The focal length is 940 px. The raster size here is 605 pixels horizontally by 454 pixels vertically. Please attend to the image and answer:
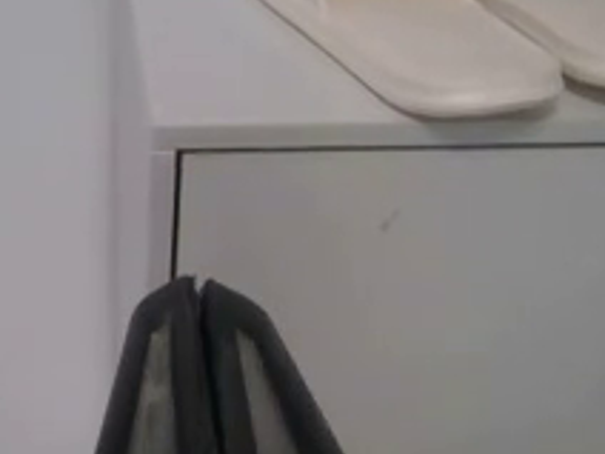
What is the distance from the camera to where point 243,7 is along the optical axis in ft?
1.35

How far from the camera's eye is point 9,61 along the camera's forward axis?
1.812ft

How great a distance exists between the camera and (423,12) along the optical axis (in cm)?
38.5

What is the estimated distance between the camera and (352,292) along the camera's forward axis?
1.211ft

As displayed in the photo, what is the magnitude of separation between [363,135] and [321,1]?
77 millimetres

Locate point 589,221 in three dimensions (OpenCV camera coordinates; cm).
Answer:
(10.6, -0.1, 38.1)

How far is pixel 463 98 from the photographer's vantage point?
327 millimetres

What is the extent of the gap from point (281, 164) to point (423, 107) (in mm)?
51

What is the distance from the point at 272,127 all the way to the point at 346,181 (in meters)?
0.04

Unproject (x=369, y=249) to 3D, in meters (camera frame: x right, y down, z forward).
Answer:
(0.023, 0.009, 0.360)

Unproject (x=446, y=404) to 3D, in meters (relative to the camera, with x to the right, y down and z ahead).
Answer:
(0.061, 0.078, 0.417)

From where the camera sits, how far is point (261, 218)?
1.110 ft

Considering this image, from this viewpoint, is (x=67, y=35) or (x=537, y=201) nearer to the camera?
(x=537, y=201)

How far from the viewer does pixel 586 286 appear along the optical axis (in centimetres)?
39.9

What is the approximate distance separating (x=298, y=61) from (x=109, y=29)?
8.97 inches

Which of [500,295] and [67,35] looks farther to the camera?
[67,35]

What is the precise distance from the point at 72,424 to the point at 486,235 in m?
0.44

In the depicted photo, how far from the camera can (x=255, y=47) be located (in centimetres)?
37.6

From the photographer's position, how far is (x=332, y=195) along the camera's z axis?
342 mm

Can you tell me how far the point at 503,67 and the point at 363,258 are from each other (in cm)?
8.2
